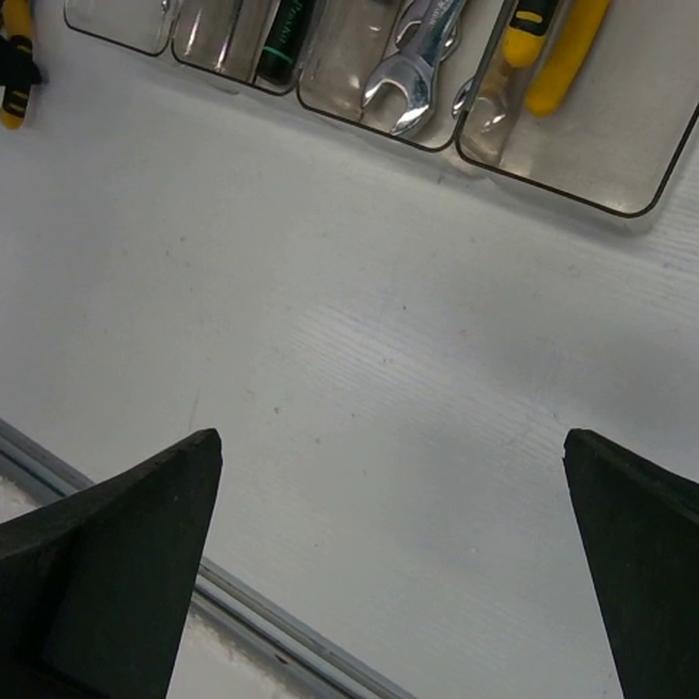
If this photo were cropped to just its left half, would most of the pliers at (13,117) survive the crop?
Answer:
Yes.
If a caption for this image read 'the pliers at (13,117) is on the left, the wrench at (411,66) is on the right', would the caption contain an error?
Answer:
No.
